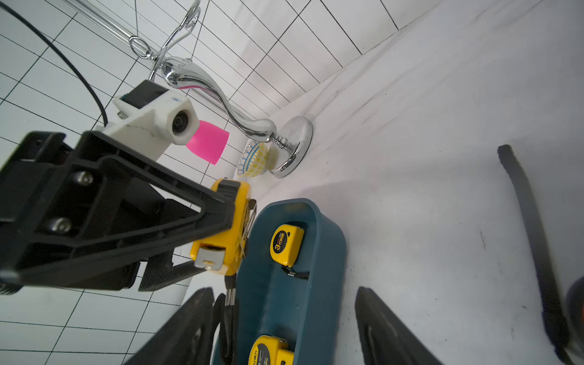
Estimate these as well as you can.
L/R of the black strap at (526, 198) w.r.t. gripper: right
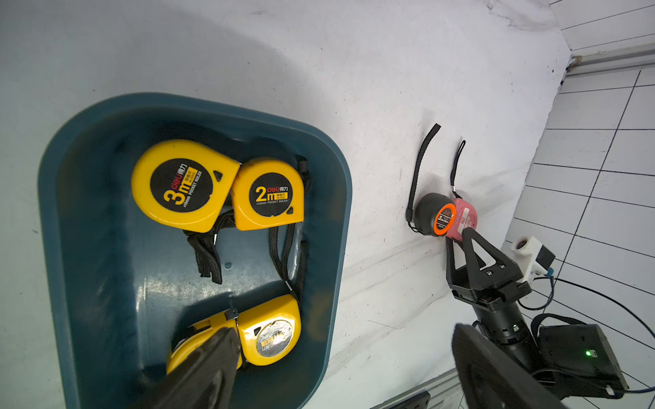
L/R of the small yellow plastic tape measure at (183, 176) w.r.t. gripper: left
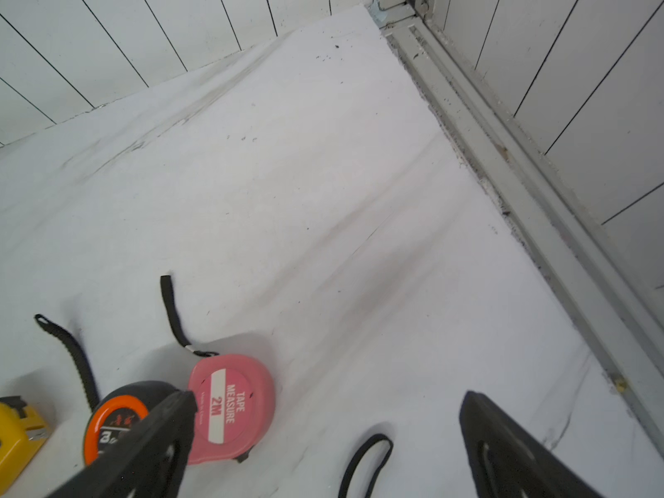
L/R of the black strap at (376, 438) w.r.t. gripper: right
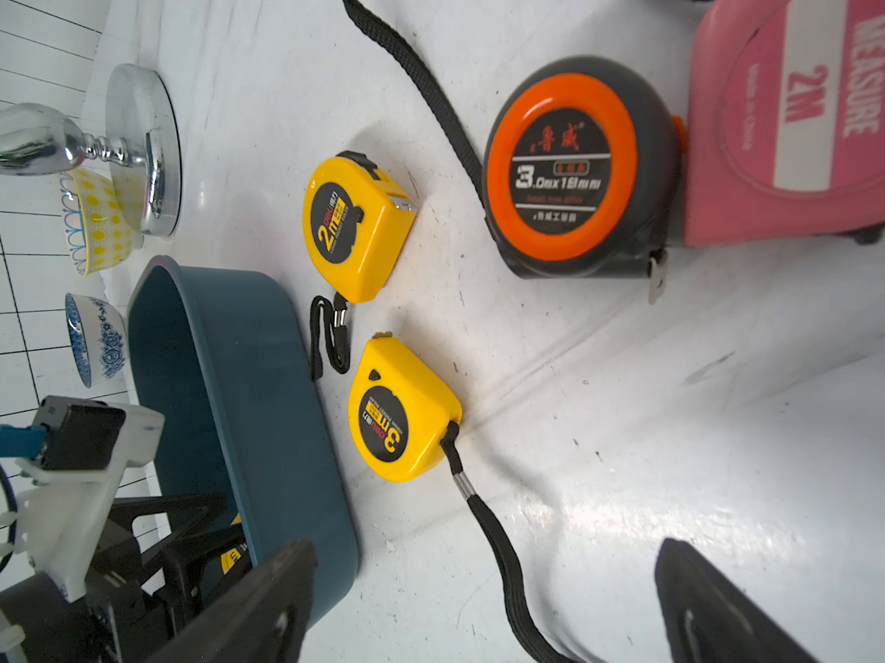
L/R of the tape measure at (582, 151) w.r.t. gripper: right
